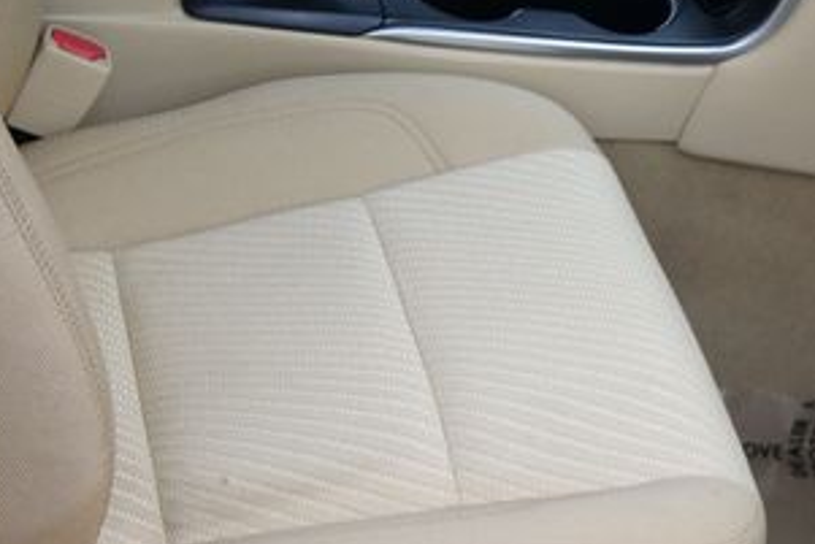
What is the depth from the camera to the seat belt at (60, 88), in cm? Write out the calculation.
Edge pixels: (77, 30), (30, 138)
True span across the line of sight ≈ 7.6 cm
Apparent span = √((77 - 30)² + (138 - 30)²) = 118 px
Focal length ≈ 2390 px
Depth = focal length · true span / apparent span = 2390 · 7.6 / 118 = 153.9 cm
